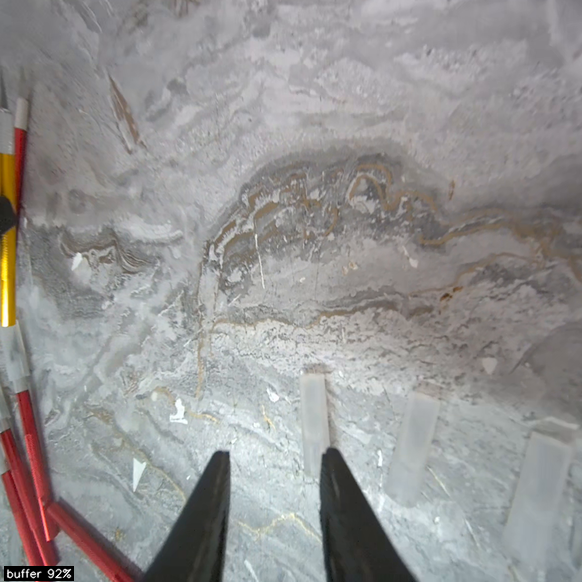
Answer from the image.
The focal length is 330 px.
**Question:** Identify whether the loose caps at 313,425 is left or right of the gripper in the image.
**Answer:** right

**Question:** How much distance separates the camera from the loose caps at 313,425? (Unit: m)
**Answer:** 0.152 metres

